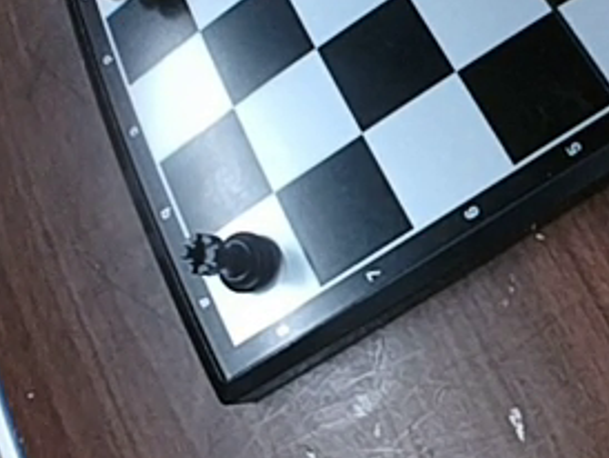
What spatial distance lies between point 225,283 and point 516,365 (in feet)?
0.283

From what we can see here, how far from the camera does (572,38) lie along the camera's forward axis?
0.187 meters

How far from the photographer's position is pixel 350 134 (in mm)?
213

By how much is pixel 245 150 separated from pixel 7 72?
0.472 feet

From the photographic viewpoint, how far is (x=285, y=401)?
0.231 metres

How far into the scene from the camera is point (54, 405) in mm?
273

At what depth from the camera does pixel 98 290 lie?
0.879 feet

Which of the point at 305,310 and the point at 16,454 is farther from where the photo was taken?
the point at 16,454

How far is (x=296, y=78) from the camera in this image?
0.222 m

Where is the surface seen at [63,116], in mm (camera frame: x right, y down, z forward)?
(-96, -42, 287)

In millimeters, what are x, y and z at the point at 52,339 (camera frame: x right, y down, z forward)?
(-97, 41, 276)

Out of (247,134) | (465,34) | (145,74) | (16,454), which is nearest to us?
(465,34)

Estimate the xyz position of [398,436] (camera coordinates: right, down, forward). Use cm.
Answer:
(2.6, 6.0, 21.3)

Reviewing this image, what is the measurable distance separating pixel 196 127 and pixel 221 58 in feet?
0.075

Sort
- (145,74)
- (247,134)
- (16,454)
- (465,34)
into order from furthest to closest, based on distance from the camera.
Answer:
(16,454), (145,74), (247,134), (465,34)

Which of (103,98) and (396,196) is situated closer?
(396,196)

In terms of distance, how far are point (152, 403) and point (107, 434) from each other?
0.081 ft

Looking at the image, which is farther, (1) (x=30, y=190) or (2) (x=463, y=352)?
(1) (x=30, y=190)

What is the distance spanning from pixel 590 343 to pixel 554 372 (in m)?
0.013

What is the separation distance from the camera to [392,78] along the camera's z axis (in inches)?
8.22

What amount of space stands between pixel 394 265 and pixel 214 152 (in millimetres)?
69

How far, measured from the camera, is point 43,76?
296mm

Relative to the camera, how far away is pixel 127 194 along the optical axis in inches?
10.51
